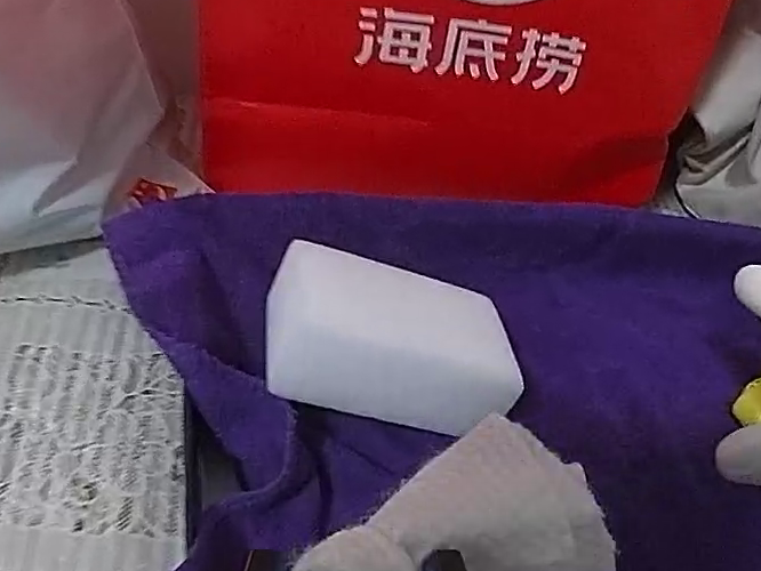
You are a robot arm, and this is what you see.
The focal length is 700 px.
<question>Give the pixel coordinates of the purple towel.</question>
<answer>[629, 329]</answer>
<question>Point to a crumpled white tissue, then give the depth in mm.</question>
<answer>[513, 515], 139 millimetres</answer>
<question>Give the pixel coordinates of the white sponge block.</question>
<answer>[394, 340]</answer>
